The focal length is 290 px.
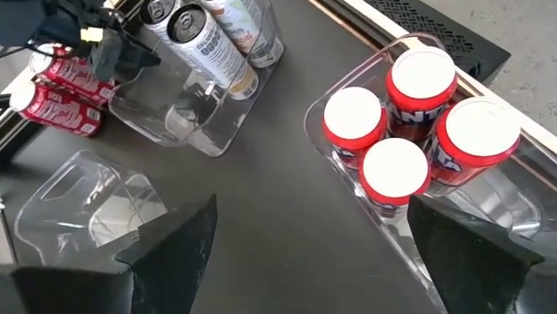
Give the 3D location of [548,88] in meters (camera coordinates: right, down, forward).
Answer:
(1.004, -0.255, 1.050)

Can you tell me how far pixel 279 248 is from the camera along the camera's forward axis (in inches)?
15.76

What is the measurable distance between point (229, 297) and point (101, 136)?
0.397 meters

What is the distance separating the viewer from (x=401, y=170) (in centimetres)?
25.6

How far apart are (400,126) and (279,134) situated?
180 millimetres

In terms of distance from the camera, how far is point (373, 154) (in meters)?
0.267

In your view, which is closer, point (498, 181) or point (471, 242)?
point (471, 242)

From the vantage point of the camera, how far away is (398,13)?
2.382 feet

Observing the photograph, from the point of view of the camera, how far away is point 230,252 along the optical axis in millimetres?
422

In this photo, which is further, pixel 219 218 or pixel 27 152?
pixel 27 152

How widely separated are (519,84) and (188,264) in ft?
4.640

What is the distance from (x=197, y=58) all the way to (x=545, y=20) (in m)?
1.433

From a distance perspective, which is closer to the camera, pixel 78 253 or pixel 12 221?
pixel 78 253

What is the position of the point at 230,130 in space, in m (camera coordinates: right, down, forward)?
(-0.077, -0.043, 0.477)

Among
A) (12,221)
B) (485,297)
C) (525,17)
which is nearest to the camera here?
(485,297)

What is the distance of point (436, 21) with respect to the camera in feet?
2.253

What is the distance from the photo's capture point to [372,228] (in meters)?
0.368

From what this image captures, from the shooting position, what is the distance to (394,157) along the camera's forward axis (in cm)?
26.0

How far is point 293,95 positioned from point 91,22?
0.932 ft

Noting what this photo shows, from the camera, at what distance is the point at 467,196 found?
34.1 cm

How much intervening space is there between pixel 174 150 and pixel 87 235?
0.213 metres

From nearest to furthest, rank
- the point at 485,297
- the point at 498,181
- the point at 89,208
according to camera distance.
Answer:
the point at 485,297 → the point at 498,181 → the point at 89,208

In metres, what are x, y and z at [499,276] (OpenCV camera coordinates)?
(0.051, 0.028, 0.065)
